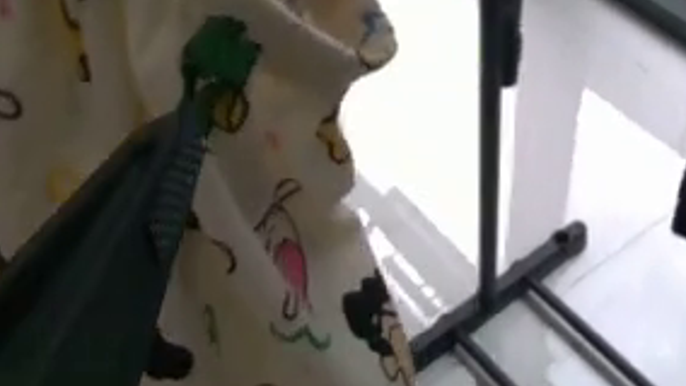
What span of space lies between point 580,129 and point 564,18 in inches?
12.33

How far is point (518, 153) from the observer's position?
134.6 cm

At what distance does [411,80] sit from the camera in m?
1.49

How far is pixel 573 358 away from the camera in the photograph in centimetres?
109.3

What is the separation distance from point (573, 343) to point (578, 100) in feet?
1.66

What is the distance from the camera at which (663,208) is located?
123.7 cm

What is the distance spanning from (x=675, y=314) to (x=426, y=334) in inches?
14.55

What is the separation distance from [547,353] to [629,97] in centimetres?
55.6

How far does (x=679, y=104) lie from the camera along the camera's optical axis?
4.517 feet

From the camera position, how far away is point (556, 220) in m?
1.25

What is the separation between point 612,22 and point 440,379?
85.2cm

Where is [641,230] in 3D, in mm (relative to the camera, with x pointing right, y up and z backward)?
(479, -61, -1215)

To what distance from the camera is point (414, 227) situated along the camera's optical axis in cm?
128.0

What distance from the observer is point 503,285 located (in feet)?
3.75

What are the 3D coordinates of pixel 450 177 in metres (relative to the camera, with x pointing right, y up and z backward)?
(0.187, 0.028, -1.336)

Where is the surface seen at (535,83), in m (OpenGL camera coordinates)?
(0.366, 0.209, -1.449)

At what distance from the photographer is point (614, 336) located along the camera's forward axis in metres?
1.10

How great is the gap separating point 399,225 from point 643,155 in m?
0.44
